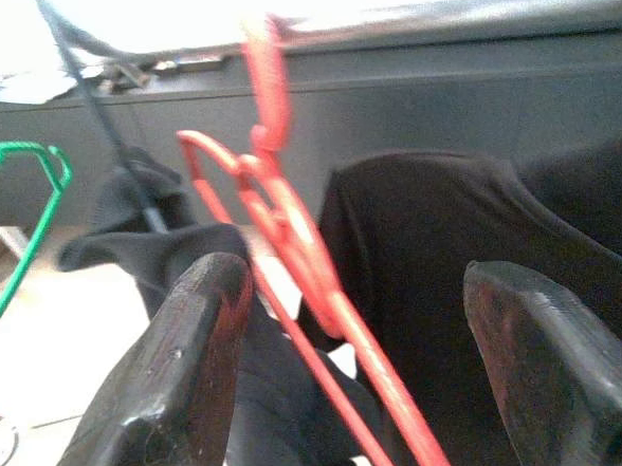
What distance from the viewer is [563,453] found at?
0.063m

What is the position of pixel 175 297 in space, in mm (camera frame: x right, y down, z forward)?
(-24, 11, 76)

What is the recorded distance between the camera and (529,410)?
72 mm

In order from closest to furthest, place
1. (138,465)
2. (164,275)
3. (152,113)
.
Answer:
(138,465), (164,275), (152,113)

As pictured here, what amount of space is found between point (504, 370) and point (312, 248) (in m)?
0.079

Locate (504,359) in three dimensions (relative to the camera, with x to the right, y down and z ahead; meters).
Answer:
(0.037, 0.024, 0.081)

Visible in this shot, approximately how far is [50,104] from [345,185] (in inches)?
33.11

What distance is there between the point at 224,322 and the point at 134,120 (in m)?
0.901

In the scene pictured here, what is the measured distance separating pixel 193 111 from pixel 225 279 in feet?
2.706

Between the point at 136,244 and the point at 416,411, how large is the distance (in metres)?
0.106

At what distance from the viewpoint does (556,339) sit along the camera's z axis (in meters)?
0.065

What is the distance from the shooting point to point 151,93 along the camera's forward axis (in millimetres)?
832

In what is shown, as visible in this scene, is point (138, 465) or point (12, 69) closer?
point (138, 465)

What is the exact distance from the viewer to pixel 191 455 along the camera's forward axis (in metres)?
0.063

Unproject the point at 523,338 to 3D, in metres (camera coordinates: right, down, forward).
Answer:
(0.037, 0.018, 0.074)

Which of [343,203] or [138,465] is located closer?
[138,465]

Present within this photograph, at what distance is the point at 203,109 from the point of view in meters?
0.834

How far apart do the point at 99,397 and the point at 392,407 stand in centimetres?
8.9

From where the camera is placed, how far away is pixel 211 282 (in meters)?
0.080

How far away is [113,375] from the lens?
0.065m

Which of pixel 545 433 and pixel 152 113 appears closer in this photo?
pixel 545 433

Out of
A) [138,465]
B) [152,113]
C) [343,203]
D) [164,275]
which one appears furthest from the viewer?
[152,113]

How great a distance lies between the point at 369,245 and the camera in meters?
0.297
